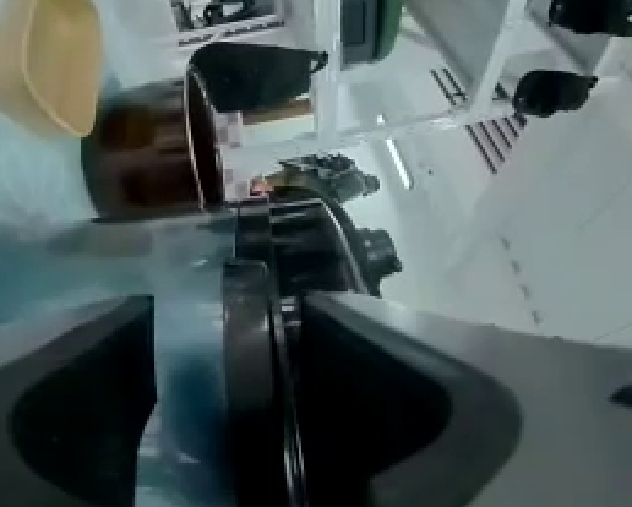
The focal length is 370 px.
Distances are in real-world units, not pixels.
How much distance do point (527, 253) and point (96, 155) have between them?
3.66 m

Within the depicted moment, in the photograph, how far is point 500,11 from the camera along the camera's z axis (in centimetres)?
66.4

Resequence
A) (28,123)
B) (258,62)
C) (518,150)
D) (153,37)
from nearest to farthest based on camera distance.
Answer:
(28,123) < (258,62) < (153,37) < (518,150)

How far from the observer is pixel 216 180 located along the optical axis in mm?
525

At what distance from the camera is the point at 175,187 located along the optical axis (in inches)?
14.02

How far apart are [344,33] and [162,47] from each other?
49.0 cm

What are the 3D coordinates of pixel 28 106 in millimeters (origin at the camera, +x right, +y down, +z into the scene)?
(-205, -92, 199)

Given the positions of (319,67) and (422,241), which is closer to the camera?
(319,67)

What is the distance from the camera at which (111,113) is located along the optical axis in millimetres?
345

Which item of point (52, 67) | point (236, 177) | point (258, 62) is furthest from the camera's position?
point (236, 177)

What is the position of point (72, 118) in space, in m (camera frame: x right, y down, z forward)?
(-0.223, -0.112, 0.276)

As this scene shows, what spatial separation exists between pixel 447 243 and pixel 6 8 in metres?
4.97

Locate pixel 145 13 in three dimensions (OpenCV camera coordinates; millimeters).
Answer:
(-380, -532, 655)

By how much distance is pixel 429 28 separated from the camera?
1.03 meters

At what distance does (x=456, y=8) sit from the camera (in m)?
0.86

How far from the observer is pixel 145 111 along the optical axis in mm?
340

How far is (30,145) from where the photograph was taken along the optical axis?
0.24m

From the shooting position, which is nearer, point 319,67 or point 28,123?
point 28,123

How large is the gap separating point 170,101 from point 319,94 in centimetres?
47.8

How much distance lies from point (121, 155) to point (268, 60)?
0.36 metres

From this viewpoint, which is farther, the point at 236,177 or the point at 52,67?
the point at 236,177

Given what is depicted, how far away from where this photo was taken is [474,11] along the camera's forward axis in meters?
0.79

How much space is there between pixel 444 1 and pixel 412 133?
409 millimetres
